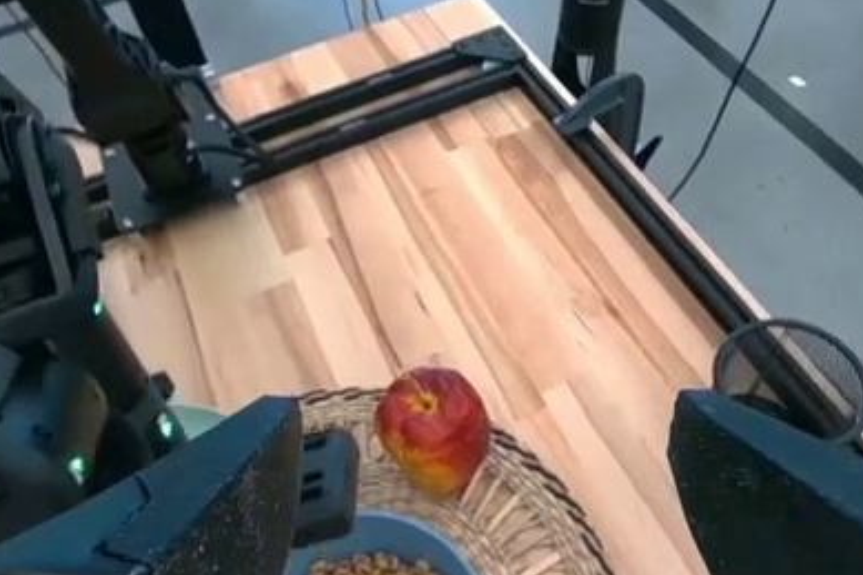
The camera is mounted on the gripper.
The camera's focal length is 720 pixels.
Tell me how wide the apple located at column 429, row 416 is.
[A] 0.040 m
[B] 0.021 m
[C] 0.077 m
C

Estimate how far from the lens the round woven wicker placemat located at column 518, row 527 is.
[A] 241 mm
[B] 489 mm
B

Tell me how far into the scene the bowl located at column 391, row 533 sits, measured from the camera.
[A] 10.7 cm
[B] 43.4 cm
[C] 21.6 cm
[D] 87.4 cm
B

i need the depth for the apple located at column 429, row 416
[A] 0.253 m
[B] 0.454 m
B

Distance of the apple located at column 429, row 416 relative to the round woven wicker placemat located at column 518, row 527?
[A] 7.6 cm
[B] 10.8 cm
B

